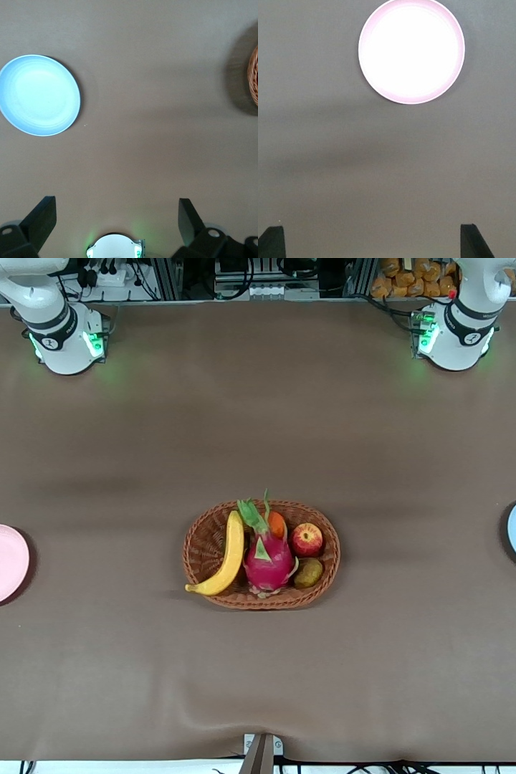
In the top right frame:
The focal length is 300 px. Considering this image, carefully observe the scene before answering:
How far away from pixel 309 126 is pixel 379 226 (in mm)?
266

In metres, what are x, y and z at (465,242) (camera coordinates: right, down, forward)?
(0.037, 0.053, 0.139)

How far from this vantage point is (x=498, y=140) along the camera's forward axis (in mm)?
600

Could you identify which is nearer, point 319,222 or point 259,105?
point 259,105

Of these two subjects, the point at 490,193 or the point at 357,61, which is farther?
the point at 490,193

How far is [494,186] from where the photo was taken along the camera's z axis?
24.62 inches

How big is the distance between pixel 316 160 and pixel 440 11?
0.384 meters

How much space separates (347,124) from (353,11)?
21.8 centimetres

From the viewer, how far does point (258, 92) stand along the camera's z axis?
60.0cm

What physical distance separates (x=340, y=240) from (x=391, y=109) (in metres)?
0.320

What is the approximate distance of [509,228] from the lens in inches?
25.50

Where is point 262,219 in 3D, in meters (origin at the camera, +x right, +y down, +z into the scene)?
(-0.276, 0.201, 0.670)

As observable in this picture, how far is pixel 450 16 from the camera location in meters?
0.525

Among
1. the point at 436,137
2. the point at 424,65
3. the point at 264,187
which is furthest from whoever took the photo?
the point at 264,187

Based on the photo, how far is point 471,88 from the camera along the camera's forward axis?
0.577m

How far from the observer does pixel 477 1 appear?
53.7 cm

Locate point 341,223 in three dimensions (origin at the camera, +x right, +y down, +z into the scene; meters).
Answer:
(-0.100, 0.209, 0.664)

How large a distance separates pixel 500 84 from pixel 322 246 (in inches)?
20.47

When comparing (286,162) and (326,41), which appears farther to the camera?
(286,162)

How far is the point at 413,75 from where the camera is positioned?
0.566m

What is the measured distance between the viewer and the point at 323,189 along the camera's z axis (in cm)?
64.5

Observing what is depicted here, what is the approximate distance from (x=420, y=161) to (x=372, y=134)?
114 millimetres

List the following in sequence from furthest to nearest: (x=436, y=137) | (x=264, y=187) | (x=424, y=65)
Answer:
1. (x=264, y=187)
2. (x=436, y=137)
3. (x=424, y=65)
